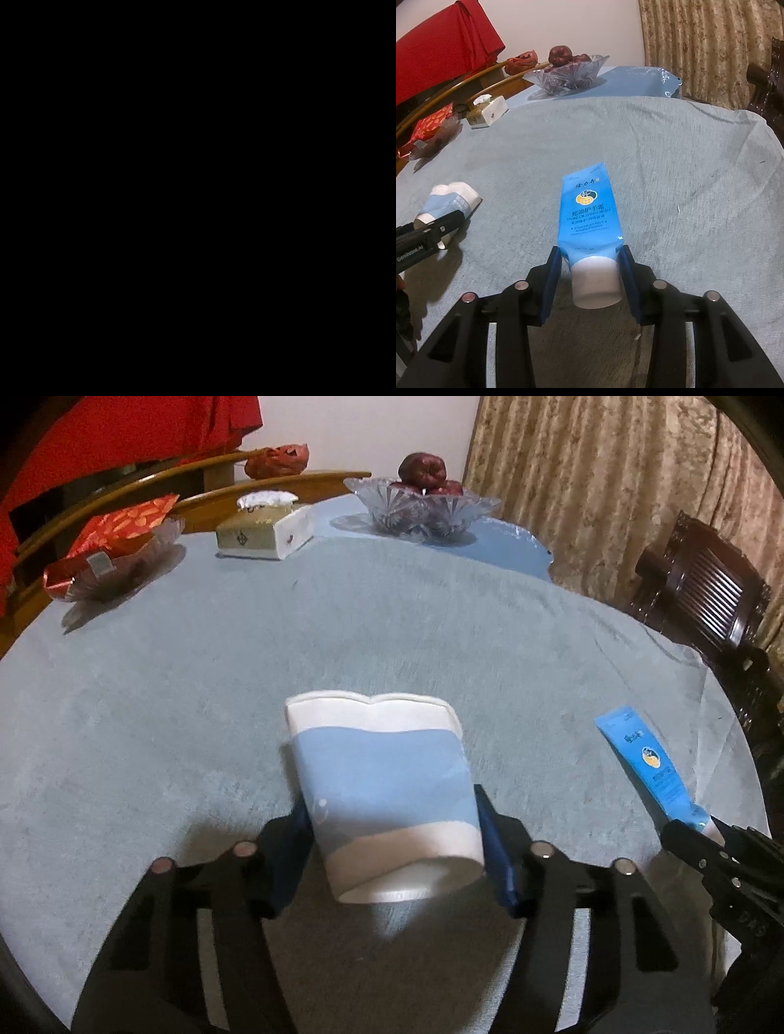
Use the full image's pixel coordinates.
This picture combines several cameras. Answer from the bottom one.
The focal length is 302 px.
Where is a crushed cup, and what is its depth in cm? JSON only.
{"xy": [382, 793], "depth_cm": 9.0}
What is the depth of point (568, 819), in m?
0.13
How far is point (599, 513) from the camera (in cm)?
124.1
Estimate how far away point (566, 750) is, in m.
0.16
